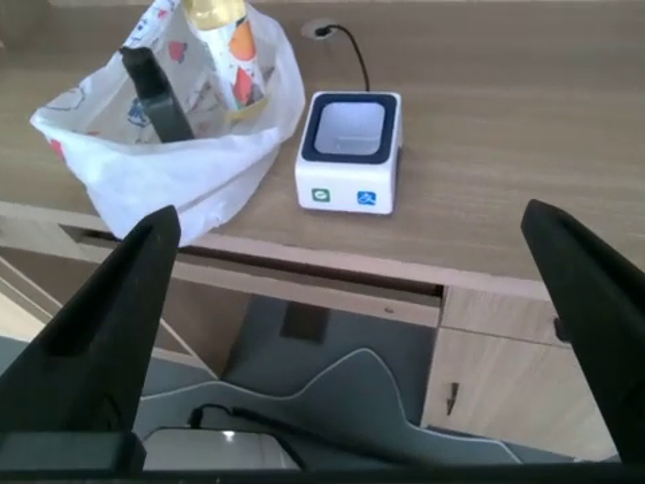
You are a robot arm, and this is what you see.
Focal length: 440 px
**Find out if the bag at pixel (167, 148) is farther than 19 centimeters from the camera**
yes

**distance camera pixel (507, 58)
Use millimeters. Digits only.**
572

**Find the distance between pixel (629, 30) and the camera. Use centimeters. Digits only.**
57.7

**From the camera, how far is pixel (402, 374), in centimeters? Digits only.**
103.6

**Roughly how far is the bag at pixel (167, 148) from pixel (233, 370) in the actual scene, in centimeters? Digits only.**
79.1

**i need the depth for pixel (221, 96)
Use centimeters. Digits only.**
55.1

